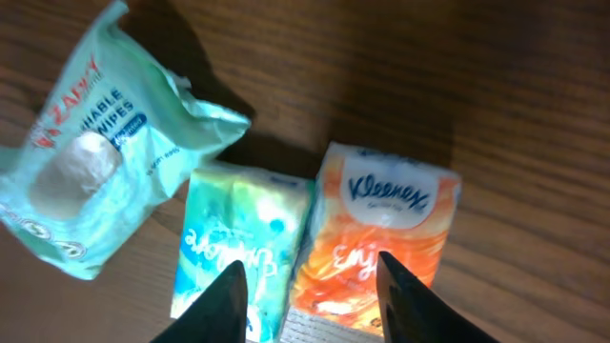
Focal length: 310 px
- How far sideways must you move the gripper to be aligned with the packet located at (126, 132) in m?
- 0.069 m to the left
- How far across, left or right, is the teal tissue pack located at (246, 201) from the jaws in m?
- 0.023 m to the left
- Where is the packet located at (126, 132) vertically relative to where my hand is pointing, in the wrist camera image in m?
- 0.034 m up
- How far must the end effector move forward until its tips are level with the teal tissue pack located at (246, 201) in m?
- approximately 0.038 m
